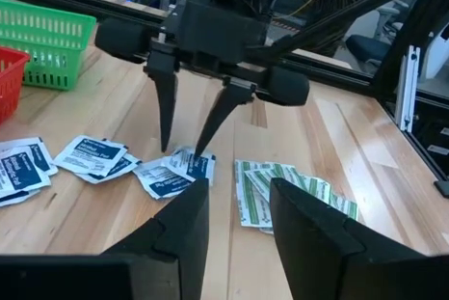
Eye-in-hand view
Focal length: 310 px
(1) If the small white packet at (90, 156) slid a bit rightward in the camera's view, would the room between it and the gripper become larger or smaller?
Solution: smaller
(2) If the small white packet at (90, 156) were knocked straight sideways toward the closer of the photo's left and right edges, which edge would it head for, right or left?
Solution: left
